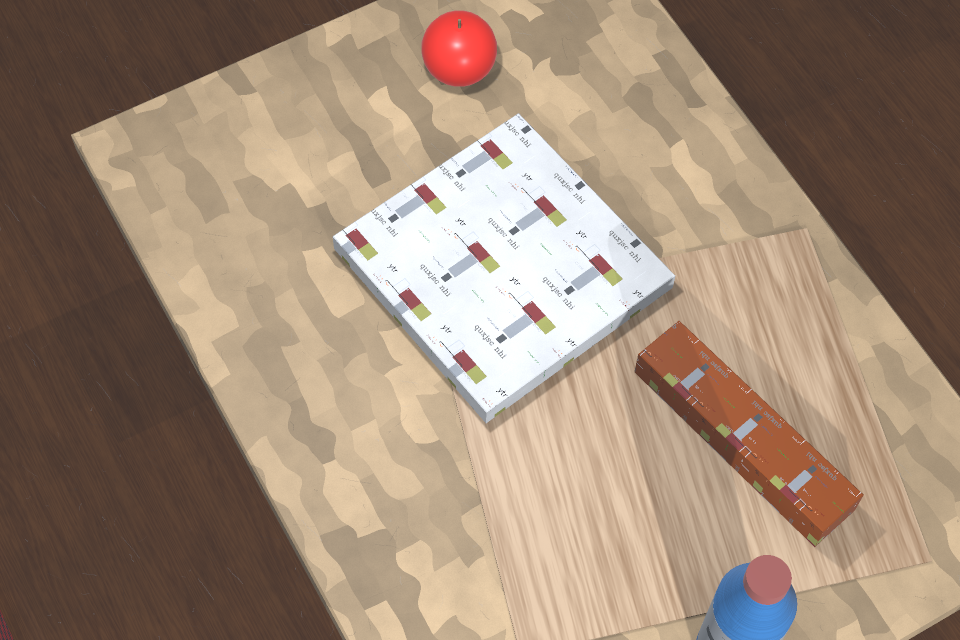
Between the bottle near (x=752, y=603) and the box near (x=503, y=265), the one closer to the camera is the bottle.
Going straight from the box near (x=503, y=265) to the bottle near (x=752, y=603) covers 0.4 meters.
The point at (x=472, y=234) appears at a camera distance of 1.4 meters.
